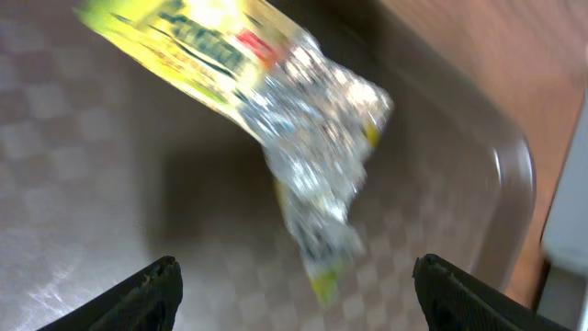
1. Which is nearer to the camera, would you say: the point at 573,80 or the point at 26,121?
The point at 26,121
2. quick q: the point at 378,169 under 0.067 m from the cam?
No
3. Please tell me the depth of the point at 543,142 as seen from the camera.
0.223 m
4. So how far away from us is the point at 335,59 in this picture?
0.156 m
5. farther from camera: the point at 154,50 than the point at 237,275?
No
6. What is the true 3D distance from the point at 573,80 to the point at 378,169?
0.199 m
